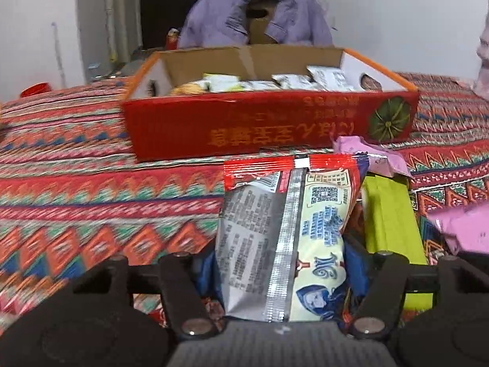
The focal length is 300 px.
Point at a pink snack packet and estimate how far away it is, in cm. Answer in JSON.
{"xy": [386, 162], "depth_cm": 24.4}
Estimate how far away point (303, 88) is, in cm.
44.1
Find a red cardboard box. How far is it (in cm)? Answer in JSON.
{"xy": [167, 126], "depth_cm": 26.5}
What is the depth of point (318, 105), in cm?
28.7
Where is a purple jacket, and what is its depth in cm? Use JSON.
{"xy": [215, 21], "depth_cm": 102.1}
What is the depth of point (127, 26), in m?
3.335
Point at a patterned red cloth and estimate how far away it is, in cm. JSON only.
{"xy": [62, 196], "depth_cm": 22.7}
